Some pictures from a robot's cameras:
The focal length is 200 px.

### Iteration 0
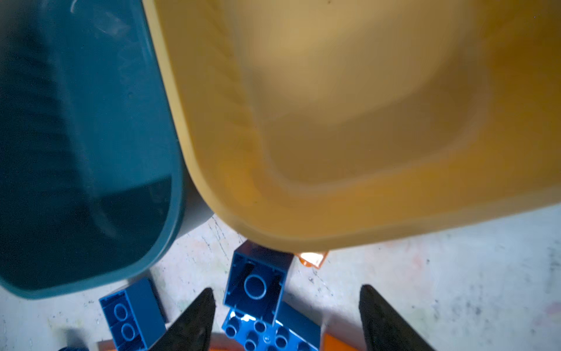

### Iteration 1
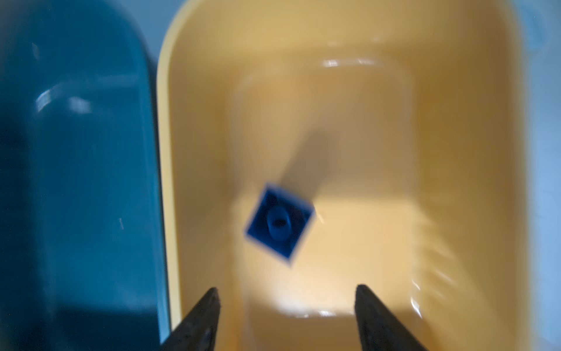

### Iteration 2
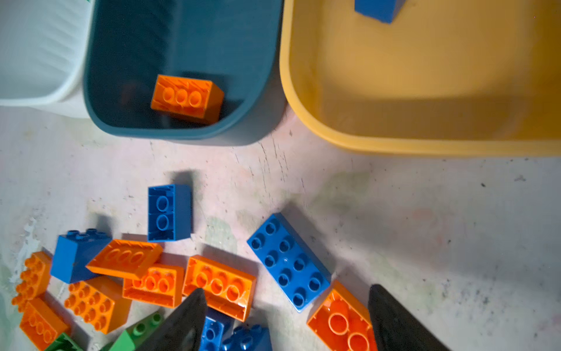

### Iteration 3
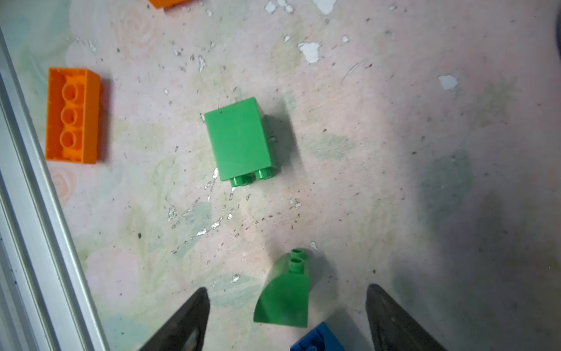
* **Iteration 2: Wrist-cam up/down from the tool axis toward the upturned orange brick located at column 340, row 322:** down
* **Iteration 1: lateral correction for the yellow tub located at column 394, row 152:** right
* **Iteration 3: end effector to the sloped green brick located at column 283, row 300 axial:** 1 cm
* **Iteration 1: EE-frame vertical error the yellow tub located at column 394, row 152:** 4 cm up
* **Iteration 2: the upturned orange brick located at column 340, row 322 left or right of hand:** right
